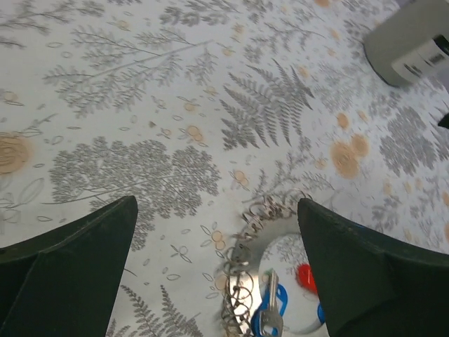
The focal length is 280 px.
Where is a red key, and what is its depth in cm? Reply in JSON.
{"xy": [306, 280], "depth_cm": 25.5}
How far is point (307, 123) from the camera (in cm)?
32.2
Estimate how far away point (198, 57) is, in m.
0.279
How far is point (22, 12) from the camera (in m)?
0.215
